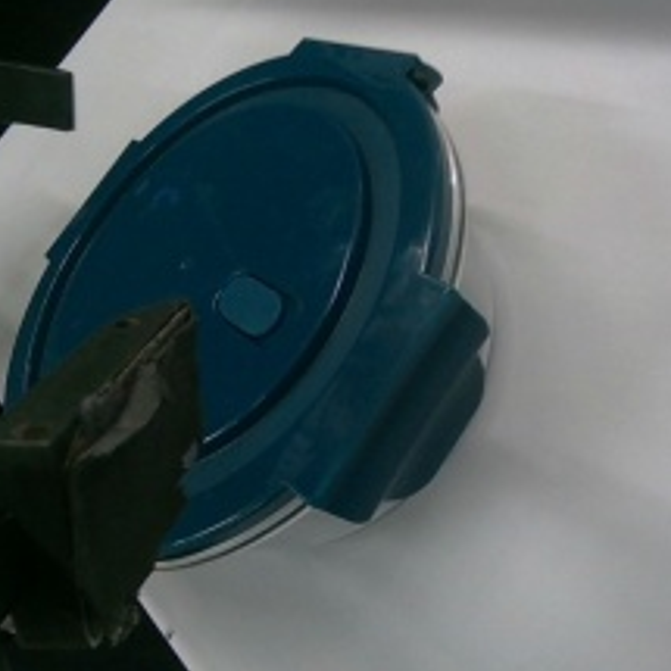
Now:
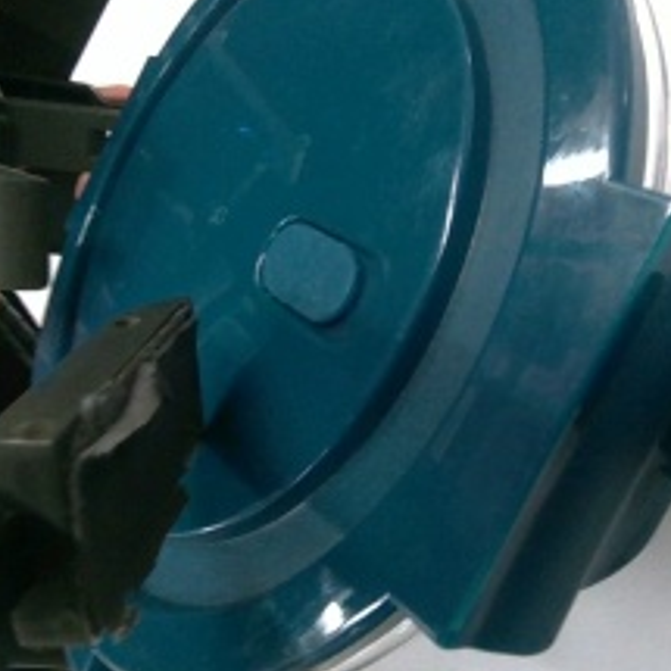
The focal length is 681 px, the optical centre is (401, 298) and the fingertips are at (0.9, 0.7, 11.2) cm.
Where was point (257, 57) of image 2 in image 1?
[220, 164]
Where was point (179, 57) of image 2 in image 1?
[158, 147]
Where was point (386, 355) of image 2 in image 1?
[291, 360]
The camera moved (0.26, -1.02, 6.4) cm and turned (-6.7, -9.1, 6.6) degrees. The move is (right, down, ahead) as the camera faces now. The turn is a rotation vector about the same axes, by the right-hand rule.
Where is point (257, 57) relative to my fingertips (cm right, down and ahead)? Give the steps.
Match in image 1: (220, 164)
Lens distortion: small
Without the rotation = (220, 164) rotated by (6.7, 9.1, -6.6) degrees = (310, 100)
Disparity in x = 310 - 257 = 53 px
Pixels from centre = 310 - 401 = -91 px
Depth = (focal length × move right - pixels from centre × move ahead) / disparity = (681 × 0.26 - (-91) × 6.4) / 53 = (177.06 - (-582.4)) / 53 = 759.46 / 53 = 14.3 cm
Right of the camera = (x - centre x) × depth / focal length = (257 - 401) × 14.3 / 681 = -3.0 cm
Down from the camera = (y - centre y) × depth / focal length = (57 - 298) × 14.3 / 681 = -5.1 cm
From the fingertips = (right, down, depth) - fingertips = (-3.0, -5.1, 14.3) - (0.9, 0.7, 11.2) = (-3.9, -5.8, 3.1) cm
Between the fingers? no
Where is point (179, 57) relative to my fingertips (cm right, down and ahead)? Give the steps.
Match in image 1: (158, 147)
Lens distortion: small
Without the rotation = (158, 147) rotated by (6.7, 9.1, -6.6) degrees = (249, 93)
Disparity in x = 249 - 179 = 70 px
Pixels from centre = 249 - 401 = -152 px
Depth = (focal length × move right - pixels from centre × move ahead) / disparity = (681 × 0.26 - (-152) × 6.4) / 70 = (177.06 - (-972.8)) / 70 = 1149.86 / 70 = 16.4 cm
Right of the camera = (x - centre x) × depth / focal length = (179 - 401) × 16.4 / 681 = -5.3 cm
Down from the camera = (y - centre y) × depth / focal length = (57 - 298) × 16.4 / 681 = -5.8 cm
From the fingertips = (right, down, depth) - fingertips = (-5.3, -5.8, 16.4) - (0.9, 0.7, 11.2) = (-6.2, -6.5, 5.2) cm
Between the fingers? no
